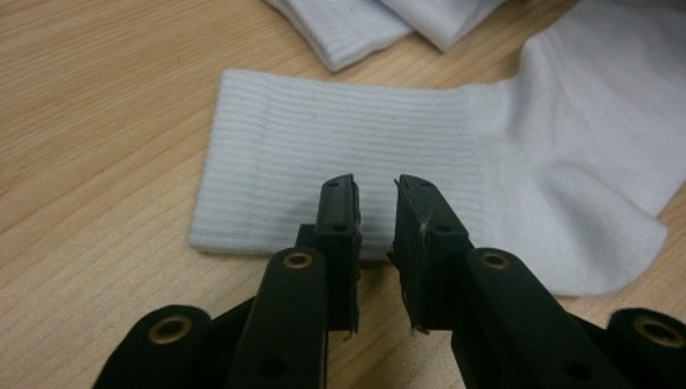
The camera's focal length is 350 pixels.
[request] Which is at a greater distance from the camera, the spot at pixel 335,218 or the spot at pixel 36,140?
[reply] the spot at pixel 36,140
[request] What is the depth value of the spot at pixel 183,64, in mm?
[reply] 150mm
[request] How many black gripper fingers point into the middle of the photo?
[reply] Two
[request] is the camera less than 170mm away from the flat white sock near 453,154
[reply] yes
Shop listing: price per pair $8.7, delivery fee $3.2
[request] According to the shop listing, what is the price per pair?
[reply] $8.7
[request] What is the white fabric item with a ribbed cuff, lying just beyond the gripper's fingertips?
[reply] A sock
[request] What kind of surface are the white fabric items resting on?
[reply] They are resting on a light wood-grain surface.
